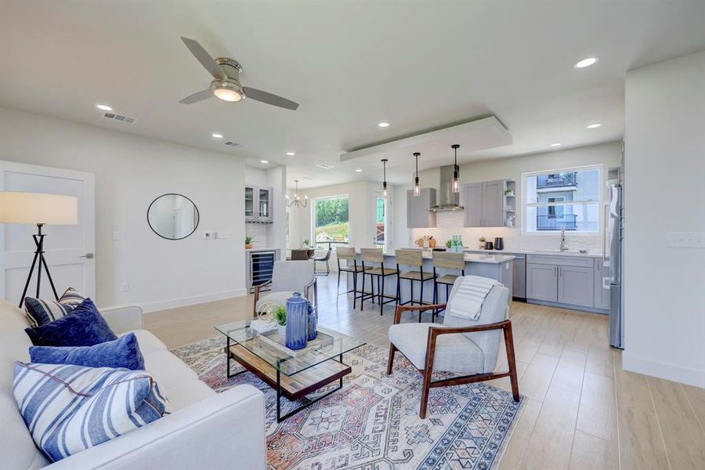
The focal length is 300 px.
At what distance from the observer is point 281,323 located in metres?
2.28

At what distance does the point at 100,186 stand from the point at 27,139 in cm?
85

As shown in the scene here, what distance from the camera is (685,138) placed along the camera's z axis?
243 cm

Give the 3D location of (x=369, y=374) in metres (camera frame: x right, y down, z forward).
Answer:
(0.15, 1.21, 2.55)

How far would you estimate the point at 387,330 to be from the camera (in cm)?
369

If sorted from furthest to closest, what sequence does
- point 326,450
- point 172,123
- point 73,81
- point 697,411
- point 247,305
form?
point 247,305 > point 172,123 > point 73,81 > point 697,411 > point 326,450

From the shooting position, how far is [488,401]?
218 cm

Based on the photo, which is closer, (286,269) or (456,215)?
(286,269)

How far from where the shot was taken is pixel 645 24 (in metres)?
2.07

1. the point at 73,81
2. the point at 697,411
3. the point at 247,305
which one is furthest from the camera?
the point at 247,305

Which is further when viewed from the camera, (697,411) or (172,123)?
(172,123)

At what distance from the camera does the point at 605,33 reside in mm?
2166

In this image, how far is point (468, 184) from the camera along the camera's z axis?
6102mm

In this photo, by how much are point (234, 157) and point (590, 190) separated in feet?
21.1

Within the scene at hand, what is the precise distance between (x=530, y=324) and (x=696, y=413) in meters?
1.88

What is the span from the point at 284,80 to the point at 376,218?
588cm

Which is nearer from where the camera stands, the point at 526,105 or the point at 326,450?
the point at 326,450

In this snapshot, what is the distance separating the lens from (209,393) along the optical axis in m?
1.52

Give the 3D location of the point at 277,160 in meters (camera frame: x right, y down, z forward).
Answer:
(-1.50, -1.50, 5.93)

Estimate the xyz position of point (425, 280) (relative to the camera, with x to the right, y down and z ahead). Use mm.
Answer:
(1057, 650, 4273)

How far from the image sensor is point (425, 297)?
471 centimetres

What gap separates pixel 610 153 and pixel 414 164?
3.18 metres

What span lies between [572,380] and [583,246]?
3.57 m
